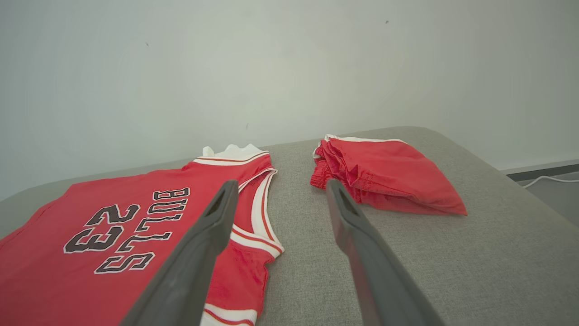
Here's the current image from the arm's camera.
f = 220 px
- From where this photo was taken, how far away is the spot at pixel 513,302, in cm? Round it. Answer in JSON.
- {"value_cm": 18}
- If you measured from the camera, would the spot at pixel 64,174 or the spot at pixel 372,242 be closer? Answer in JSON.
- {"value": "spot at pixel 372,242"}
- Camera-to-spot at pixel 396,195 range, in cm? Round it. Answer in JSON.
- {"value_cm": 24}
- Okay, the spot at pixel 166,88 versus the spot at pixel 301,220: which one's closer to the camera? Answer in JSON.
- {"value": "spot at pixel 301,220"}
- Please give distance of the spot at pixel 396,195 from the spot at pixel 301,220. I need it in cm. Round it. Answer in JSON.
- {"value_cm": 11}
